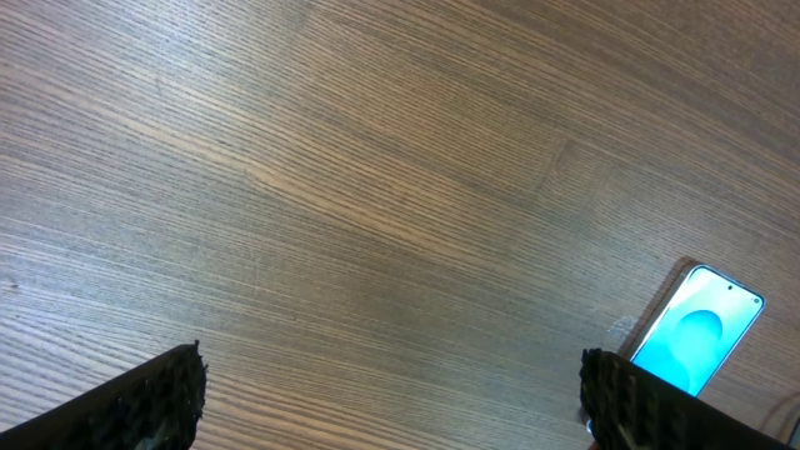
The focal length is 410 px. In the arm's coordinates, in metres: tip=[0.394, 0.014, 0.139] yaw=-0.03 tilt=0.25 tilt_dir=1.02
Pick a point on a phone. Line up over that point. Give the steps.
Phone: at (713, 308)
Spot straight below the gripper: (365, 223)
Gap right in the picture ≈ 0.243 m
Gap up in the picture ≈ -0.064 m
Picture right, in the arm's axes = (cos(yaw), sin(yaw)) = (cos(-0.03), sin(-0.03)) = (1.000, -0.030)
Picture up, in the arm's axes = (-sin(yaw), cos(yaw)) = (0.030, 1.000)
Move = gap right × picture right + gap up × picture up = 0.243 × (1.000, -0.030) + (-0.064) × (0.030, 1.000) = (0.241, -0.071) m
New position = tip + move = (0.394, 0.014) + (0.241, -0.071) = (0.635, -0.057) m
Length of the move = √(0.241² + (-0.071)²) = 0.251 m
Lined up to begin with (within 0.02 m)? 0.251 ≥ 0.02, so no
